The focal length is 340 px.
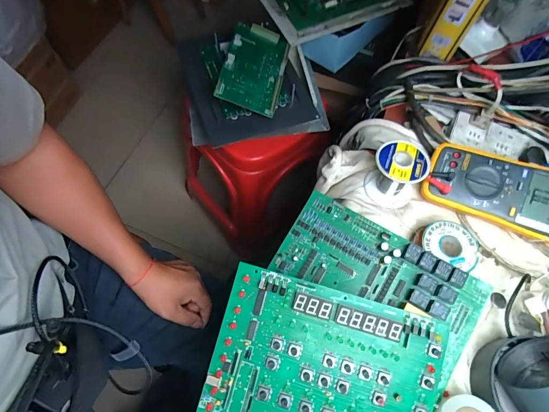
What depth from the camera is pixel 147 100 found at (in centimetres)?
139.1

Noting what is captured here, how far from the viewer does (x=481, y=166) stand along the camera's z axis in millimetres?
434

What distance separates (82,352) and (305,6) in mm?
765

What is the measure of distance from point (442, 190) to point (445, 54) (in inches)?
11.09

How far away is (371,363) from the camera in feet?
1.09

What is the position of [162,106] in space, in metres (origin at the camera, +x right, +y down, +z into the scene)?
(-0.455, -0.405, 1.377)

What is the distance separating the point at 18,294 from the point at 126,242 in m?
0.15

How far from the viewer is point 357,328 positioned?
33.4 centimetres

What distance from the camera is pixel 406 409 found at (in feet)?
1.06

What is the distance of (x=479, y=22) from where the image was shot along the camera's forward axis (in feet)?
1.90

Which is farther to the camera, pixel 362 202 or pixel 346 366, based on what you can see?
pixel 362 202

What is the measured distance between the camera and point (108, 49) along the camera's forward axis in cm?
137.7

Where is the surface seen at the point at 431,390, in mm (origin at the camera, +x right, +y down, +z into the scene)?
(149, 176, 323)

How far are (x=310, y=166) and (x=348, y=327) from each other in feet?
2.50

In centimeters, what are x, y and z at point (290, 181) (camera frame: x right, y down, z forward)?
(5.2, -8.0, 111.6)

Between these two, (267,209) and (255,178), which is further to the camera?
(267,209)

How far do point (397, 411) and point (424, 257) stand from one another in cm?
15.7

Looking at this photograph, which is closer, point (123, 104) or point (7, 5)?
point (7, 5)

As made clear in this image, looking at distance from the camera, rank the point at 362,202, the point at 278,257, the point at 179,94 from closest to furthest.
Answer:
the point at 278,257 → the point at 362,202 → the point at 179,94

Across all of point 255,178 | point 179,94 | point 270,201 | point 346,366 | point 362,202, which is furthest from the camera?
point 179,94

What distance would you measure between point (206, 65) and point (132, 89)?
0.82 m

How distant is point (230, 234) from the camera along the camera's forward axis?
1.03 metres

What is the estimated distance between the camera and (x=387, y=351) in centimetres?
33.3
